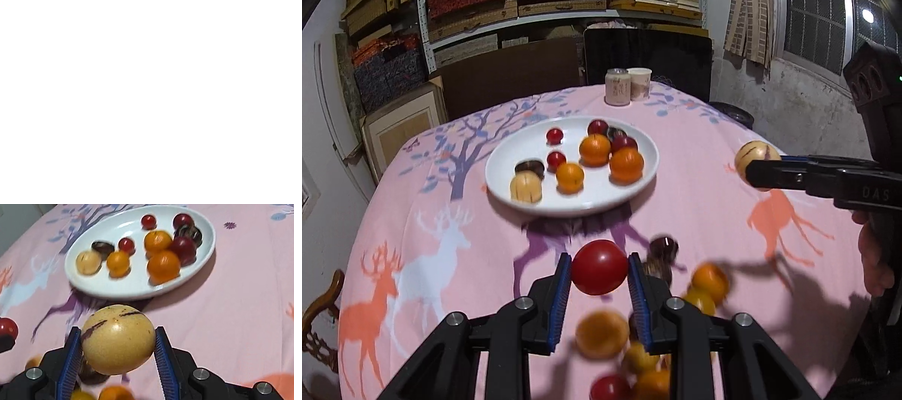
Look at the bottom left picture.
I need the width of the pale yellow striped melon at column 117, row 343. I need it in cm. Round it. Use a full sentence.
The pale yellow striped melon at column 117, row 343 has a width of 4 centimeters.
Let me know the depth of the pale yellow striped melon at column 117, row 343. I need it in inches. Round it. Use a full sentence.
The distance from the camera to the pale yellow striped melon at column 117, row 343 is 4 inches.
